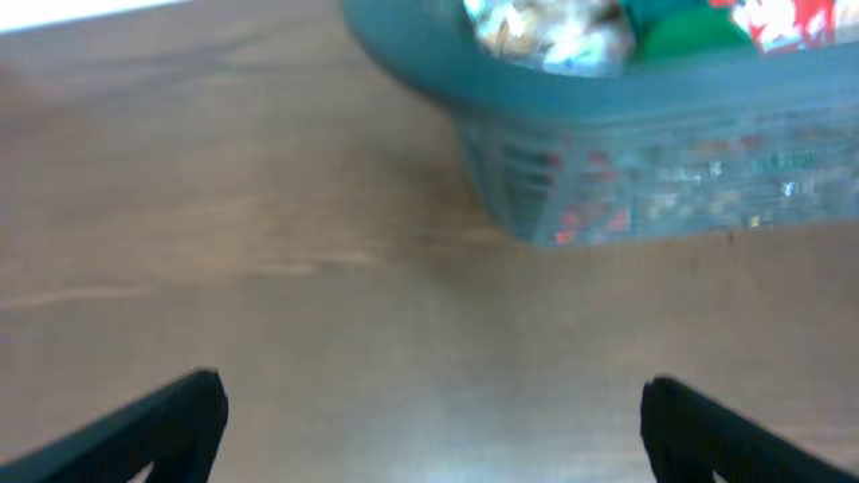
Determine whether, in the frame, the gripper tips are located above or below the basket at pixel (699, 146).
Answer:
below
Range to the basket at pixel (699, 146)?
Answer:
approx. 17.0 cm
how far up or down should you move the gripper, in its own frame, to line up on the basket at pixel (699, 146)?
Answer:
up: 3.1 cm
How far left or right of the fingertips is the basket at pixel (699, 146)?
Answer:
right: 10.6 cm
